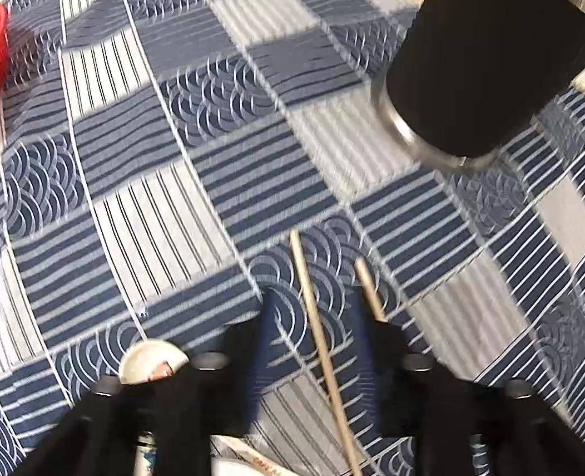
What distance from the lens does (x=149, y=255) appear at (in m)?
0.196

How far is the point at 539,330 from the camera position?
8.13 inches

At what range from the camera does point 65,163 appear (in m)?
0.204

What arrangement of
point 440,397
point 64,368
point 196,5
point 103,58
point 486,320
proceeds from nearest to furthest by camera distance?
point 440,397
point 64,368
point 486,320
point 103,58
point 196,5

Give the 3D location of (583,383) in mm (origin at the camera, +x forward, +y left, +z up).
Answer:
(197, -249, -135)

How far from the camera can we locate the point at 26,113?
0.208 metres

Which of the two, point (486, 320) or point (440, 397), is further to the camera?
point (486, 320)

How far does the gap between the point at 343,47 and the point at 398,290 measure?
19.9 centimetres

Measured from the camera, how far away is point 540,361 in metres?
0.200

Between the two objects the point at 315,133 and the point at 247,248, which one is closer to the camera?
the point at 247,248

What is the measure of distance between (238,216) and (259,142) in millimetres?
53

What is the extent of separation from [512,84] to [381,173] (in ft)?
0.352

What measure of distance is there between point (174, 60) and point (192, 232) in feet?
0.464

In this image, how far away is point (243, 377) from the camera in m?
0.080

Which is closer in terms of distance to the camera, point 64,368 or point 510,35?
point 510,35

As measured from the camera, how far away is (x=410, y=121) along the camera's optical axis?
216 millimetres

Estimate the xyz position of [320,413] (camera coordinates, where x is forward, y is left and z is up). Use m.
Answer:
(0.183, -0.015, -0.104)

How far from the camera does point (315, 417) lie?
18.2 cm

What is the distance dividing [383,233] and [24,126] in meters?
0.291

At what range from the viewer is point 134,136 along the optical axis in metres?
0.214

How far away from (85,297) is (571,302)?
0.365 meters

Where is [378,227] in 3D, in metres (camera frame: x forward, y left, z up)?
(0.215, -0.055, 0.006)

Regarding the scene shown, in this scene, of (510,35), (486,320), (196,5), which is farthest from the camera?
(196,5)
